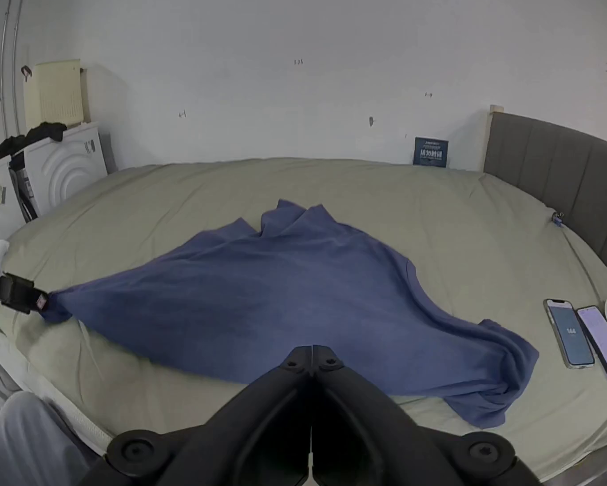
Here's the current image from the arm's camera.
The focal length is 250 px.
The range from the camera to the spot at x=235, y=335 is 29cm.
Of the spot at x=146, y=371 and the spot at x=141, y=150, the one sitting further away is the spot at x=141, y=150.
Checking the spot at x=409, y=194 against the spot at x=291, y=47, the one with less depth is the spot at x=409, y=194.
The camera sees the spot at x=131, y=79 at a depth of 106cm.
The picture puts the spot at x=345, y=85 at a depth of 100cm.
The distance from the spot at x=235, y=335 to the spot at x=131, y=79 is 162cm.
